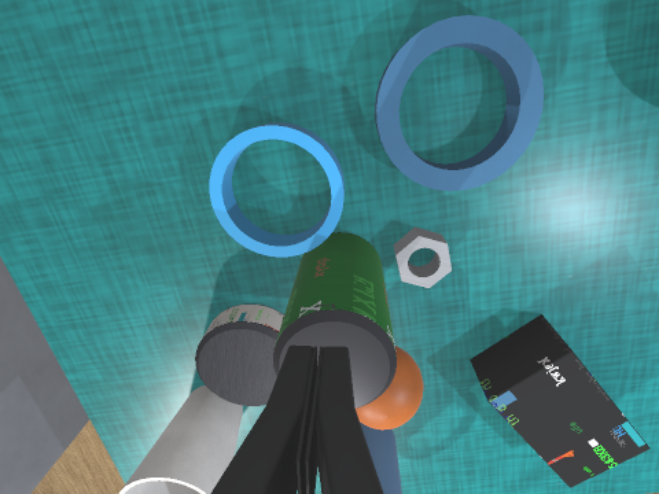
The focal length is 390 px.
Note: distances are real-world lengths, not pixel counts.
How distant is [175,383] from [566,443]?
1.130 ft

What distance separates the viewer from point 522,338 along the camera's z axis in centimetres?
31.5

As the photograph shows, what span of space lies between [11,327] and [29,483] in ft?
0.739

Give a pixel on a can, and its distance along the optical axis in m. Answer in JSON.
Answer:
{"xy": [342, 312], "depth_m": 0.193}

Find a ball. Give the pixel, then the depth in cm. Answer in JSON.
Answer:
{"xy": [396, 397], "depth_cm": 28.3}

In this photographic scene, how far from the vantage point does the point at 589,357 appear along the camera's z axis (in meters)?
0.334

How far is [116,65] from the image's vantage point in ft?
0.878

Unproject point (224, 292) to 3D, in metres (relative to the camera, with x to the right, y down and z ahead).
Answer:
(-0.088, 0.039, 0.330)

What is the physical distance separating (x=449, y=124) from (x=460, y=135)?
11 mm

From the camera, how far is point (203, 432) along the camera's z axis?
12.32 inches

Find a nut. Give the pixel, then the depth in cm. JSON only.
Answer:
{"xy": [429, 269], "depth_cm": 30.0}

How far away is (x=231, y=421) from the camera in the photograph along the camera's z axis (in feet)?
1.121

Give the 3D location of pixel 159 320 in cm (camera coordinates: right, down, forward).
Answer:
(-14.7, 6.4, 34.4)

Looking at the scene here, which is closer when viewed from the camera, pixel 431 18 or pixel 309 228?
pixel 431 18

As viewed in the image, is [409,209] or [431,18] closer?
[431,18]

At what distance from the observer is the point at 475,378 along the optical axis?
1.145ft

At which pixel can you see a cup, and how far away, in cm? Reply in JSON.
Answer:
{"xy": [190, 448], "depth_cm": 29.6}

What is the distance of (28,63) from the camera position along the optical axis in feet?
0.889

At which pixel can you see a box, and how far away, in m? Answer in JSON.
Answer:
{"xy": [555, 404], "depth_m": 0.292}

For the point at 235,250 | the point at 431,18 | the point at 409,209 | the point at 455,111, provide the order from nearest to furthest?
the point at 431,18
the point at 455,111
the point at 409,209
the point at 235,250

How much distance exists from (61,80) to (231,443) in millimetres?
302

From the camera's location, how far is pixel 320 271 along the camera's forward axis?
0.240 m
